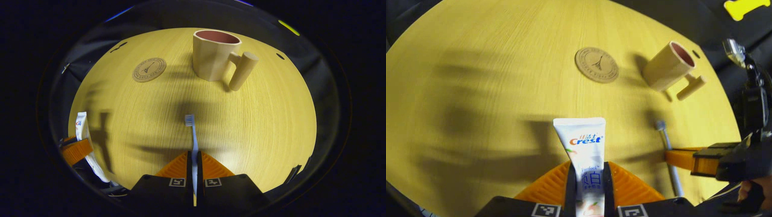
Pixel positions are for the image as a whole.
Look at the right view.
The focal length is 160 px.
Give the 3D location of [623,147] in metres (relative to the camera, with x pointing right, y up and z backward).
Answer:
(0.069, -0.070, -0.241)

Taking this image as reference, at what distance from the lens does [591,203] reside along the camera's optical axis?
0.117 metres

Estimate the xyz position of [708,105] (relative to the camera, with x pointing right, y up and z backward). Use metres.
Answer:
(0.432, 0.000, -0.414)

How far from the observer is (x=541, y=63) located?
10.35 inches

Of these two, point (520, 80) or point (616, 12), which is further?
point (616, 12)

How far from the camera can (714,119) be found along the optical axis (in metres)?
0.391

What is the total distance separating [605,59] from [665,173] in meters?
0.284

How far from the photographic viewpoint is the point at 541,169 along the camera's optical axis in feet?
0.616

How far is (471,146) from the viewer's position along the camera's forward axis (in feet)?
0.550

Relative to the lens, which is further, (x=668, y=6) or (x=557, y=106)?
(x=668, y=6)

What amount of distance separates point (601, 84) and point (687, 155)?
202 mm

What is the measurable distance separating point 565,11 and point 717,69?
1.064 meters

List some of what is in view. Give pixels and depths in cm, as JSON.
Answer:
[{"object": "toothbrush", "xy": [676, 181], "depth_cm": 22.9}, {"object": "cup", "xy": [668, 66], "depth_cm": 26.7}]

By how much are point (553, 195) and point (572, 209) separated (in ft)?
0.062

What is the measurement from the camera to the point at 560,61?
27.9 centimetres

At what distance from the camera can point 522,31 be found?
279 millimetres

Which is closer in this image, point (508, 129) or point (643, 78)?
point (508, 129)

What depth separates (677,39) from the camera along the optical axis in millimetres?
561
